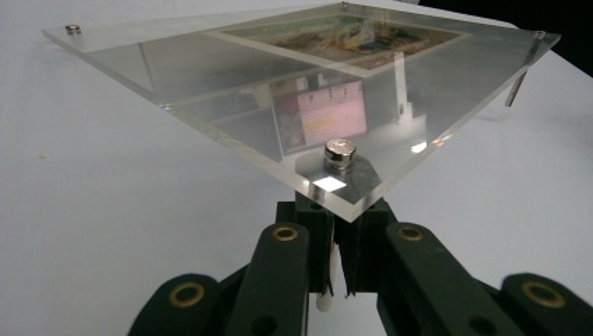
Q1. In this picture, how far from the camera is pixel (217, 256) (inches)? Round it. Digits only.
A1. 6

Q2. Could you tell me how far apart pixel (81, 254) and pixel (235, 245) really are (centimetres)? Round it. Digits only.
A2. 6

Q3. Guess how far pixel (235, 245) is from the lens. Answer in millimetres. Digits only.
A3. 149

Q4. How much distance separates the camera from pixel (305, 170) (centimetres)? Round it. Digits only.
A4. 8

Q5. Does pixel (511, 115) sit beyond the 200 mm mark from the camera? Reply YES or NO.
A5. YES

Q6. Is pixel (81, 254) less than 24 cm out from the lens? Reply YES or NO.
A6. YES

